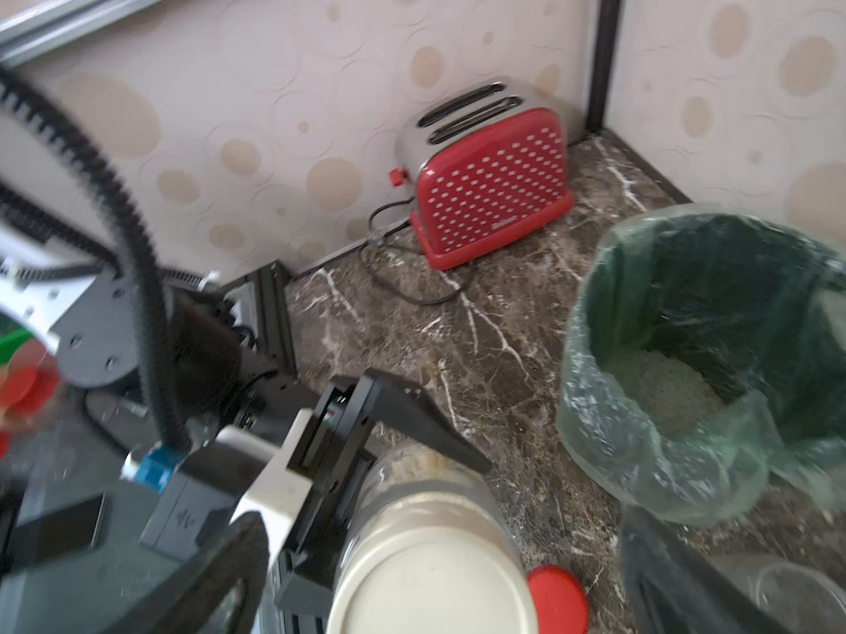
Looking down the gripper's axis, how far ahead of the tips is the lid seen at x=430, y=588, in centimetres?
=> Roughly 2 cm.
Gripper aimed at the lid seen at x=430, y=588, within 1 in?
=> No.
